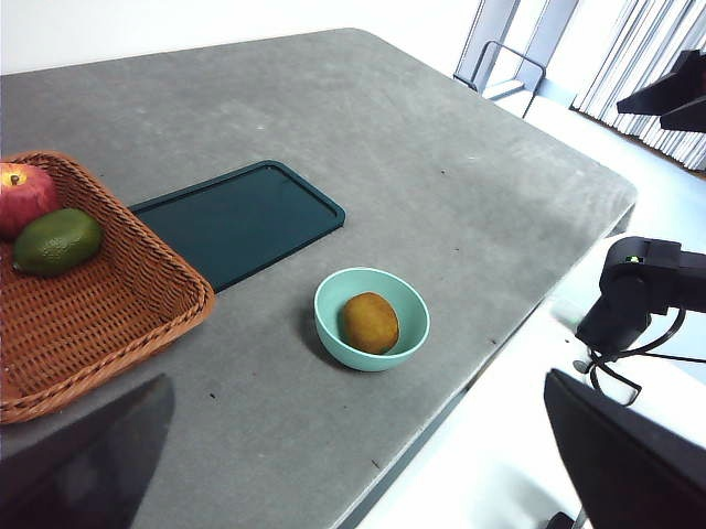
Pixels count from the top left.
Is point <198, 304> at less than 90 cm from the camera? yes
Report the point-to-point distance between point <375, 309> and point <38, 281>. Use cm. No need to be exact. approx. 33 cm
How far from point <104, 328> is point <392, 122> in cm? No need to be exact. approx. 64 cm
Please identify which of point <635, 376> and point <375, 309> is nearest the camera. point <375, 309>
